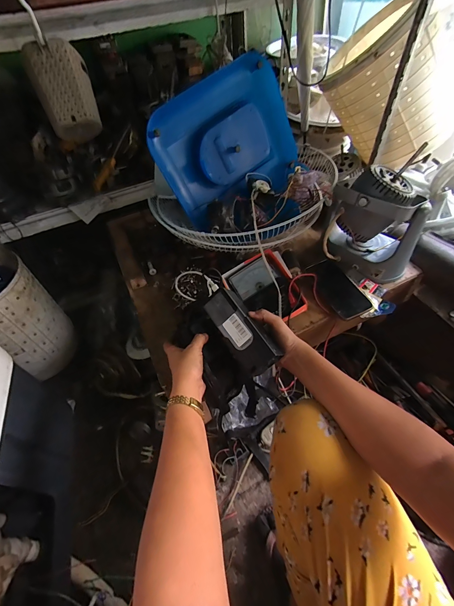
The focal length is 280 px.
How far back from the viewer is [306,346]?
0.47 metres

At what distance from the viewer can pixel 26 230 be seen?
2.655 feet

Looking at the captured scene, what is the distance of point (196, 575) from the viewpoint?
228 mm

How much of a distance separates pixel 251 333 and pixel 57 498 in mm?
561

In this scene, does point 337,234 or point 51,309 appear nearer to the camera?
point 337,234

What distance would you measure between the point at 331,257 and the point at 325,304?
0.14m

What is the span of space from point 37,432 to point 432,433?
0.71 meters

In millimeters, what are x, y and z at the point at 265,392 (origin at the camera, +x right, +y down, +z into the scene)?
(109, 249, 778)

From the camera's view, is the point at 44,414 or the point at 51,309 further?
the point at 51,309

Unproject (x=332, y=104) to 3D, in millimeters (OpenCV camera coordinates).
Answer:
(306, -575, 806)

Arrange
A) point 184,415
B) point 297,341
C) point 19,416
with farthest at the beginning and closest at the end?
1. point 19,416
2. point 297,341
3. point 184,415

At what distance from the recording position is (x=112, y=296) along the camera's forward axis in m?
0.87

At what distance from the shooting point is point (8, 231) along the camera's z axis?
0.79 meters

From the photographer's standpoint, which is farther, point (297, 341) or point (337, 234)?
point (337, 234)

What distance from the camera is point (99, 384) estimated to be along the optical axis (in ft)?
2.83

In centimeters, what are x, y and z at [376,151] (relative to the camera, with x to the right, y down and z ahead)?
(38.7, -39.2, 72.0)

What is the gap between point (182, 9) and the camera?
644mm

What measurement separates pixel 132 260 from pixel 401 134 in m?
0.82

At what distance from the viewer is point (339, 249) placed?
67.0 cm

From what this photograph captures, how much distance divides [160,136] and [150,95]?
1.885 feet

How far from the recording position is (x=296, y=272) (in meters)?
0.66

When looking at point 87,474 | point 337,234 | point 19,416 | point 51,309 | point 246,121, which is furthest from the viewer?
point 51,309

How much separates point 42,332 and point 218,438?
0.57 m
